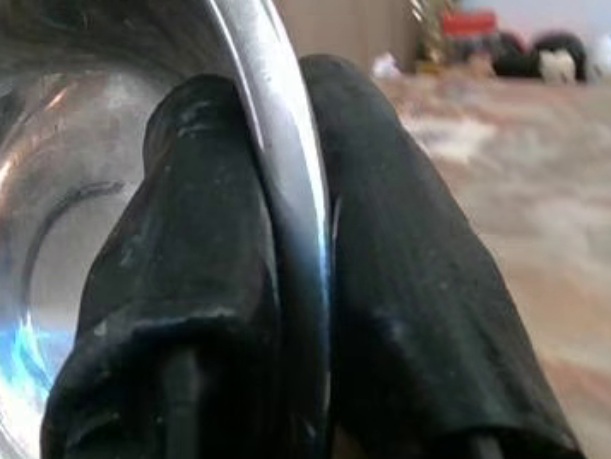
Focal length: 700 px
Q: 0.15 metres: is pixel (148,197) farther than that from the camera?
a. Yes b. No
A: b
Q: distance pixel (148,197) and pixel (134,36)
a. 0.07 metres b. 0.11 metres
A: a
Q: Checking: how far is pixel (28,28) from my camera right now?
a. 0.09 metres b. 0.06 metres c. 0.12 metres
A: c
